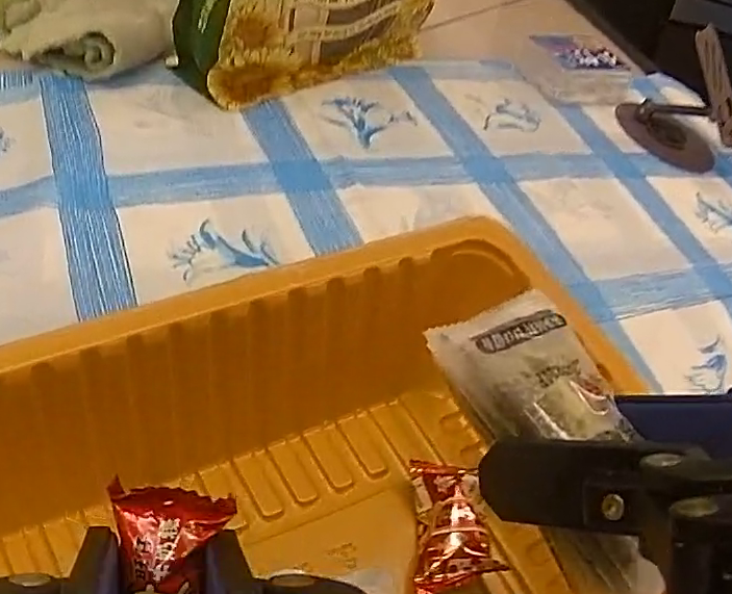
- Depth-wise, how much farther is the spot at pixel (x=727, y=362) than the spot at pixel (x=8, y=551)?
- 16.7 cm
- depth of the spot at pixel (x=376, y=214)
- 41.2 cm
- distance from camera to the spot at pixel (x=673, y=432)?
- 18.7 cm
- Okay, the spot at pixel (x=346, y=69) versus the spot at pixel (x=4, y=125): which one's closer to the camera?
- The spot at pixel (x=4, y=125)
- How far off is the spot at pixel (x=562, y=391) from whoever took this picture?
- 18.6 cm
